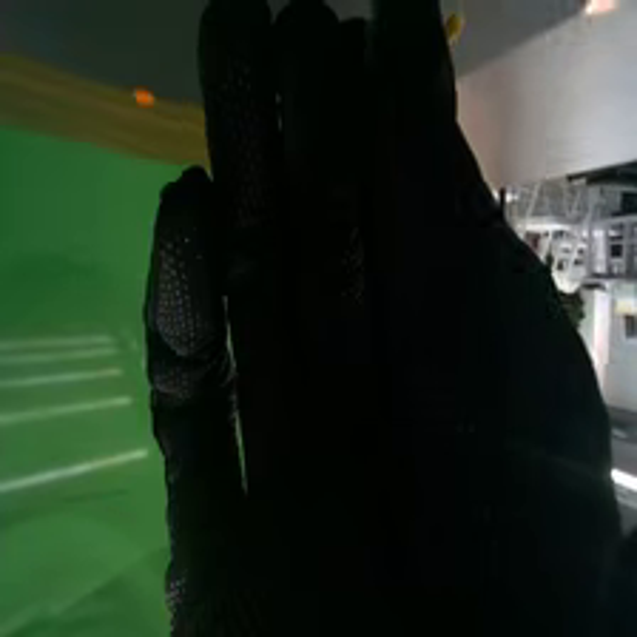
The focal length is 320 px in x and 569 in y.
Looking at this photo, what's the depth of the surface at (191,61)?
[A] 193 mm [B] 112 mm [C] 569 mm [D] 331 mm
[A] 193 mm

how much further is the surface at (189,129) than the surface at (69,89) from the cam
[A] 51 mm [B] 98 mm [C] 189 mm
[A] 51 mm

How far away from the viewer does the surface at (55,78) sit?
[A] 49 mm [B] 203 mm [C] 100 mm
[B] 203 mm

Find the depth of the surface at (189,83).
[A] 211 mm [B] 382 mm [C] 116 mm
[A] 211 mm

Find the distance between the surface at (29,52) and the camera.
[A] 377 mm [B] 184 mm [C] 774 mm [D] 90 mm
[B] 184 mm

